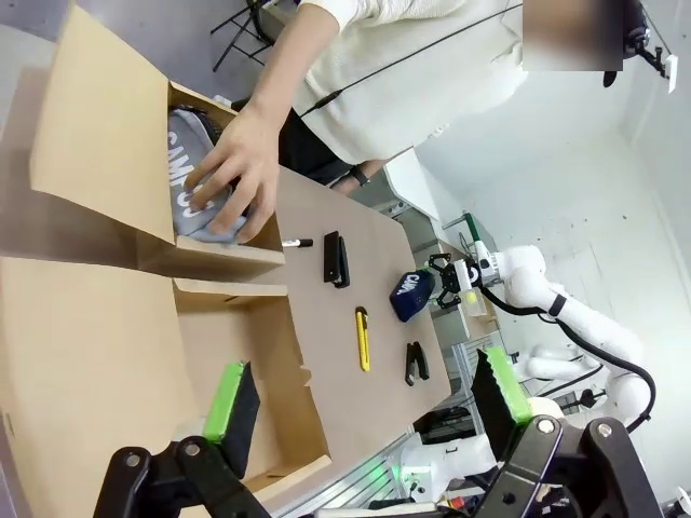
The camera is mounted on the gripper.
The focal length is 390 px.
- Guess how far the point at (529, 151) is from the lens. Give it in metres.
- 3.44 metres
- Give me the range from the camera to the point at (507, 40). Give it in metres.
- 0.61 metres
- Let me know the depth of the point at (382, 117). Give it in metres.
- 0.80 metres
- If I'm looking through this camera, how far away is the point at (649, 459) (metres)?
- 2.45 metres
